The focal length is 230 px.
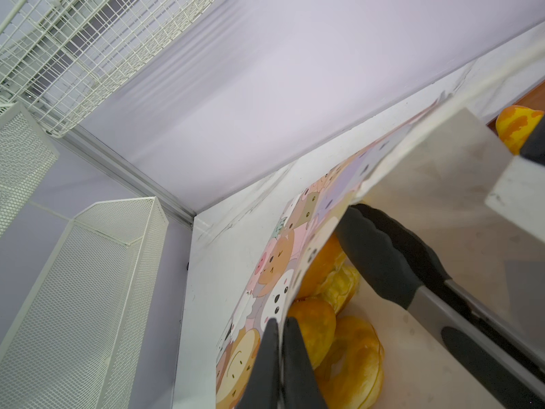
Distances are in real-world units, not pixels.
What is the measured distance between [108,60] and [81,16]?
0.196ft

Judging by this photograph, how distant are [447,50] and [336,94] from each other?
0.221 meters

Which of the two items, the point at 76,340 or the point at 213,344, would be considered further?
the point at 213,344

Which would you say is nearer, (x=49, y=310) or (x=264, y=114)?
(x=49, y=310)

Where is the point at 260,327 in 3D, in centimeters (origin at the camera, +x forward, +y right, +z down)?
(12.2, -0.6, 6.0)

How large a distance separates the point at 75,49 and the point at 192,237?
0.383 metres

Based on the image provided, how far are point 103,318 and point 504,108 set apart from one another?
690 mm

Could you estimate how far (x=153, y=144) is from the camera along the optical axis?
503 millimetres

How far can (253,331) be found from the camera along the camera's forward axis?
13.0cm

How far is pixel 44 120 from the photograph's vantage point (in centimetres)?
27.8

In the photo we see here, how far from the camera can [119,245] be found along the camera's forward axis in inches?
16.98

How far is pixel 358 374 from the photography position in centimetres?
21.0

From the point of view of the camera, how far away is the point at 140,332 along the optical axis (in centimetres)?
29.8

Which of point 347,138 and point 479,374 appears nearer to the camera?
point 479,374

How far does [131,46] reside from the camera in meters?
0.367

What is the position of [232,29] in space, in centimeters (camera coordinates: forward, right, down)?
(37.5, -6.4, -26.7)

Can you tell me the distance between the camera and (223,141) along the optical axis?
0.515 metres
